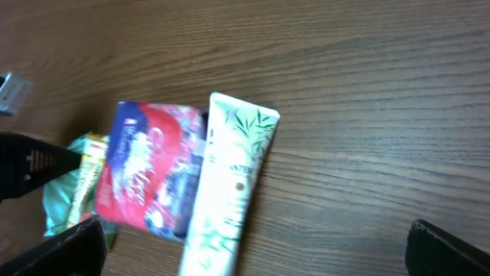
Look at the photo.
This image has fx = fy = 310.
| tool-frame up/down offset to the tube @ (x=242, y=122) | 0.056 meters down |
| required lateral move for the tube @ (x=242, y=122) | left |
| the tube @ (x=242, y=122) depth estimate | 0.304 meters |
